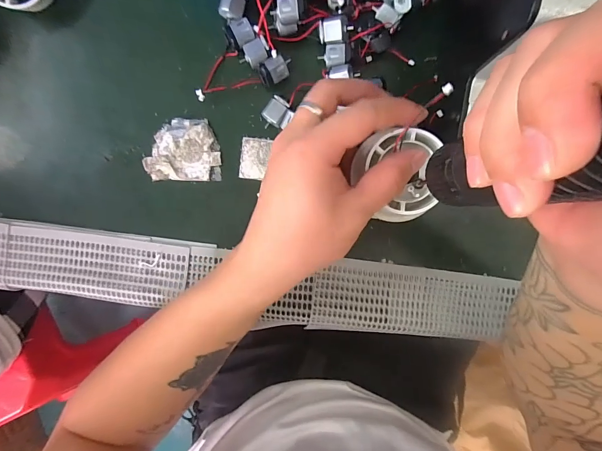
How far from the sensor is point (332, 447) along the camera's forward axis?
288 mm

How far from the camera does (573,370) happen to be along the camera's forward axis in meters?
0.20

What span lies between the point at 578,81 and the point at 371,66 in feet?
0.80

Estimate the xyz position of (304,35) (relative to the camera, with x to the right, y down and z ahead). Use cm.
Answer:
(0.3, -15.9, 29.0)

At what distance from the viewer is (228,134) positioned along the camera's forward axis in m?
0.31

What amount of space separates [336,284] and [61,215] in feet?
0.88

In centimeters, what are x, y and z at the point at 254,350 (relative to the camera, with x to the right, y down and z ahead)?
(-5.2, 14.2, 39.4)

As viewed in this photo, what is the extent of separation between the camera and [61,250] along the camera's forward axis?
315 mm

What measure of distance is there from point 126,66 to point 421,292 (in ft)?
1.08

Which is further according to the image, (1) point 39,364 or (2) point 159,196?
(1) point 39,364

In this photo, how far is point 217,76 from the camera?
11.87 inches

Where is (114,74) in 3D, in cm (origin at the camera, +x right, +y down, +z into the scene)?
(-16.5, -13.4, 30.9)

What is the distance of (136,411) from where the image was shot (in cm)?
26.2

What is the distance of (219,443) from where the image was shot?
33.8 centimetres

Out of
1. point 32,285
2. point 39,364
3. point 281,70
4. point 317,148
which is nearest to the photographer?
point 317,148

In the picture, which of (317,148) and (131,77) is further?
(131,77)

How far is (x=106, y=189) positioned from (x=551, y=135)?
33.7 cm

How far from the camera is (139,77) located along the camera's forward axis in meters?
0.31

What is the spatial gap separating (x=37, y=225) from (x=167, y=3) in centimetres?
23.2

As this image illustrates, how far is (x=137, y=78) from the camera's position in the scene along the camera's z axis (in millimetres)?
308

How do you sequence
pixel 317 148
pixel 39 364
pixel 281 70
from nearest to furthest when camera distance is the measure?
pixel 317 148, pixel 281 70, pixel 39 364

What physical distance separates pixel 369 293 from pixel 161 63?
0.28m

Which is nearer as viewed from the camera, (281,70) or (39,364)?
(281,70)
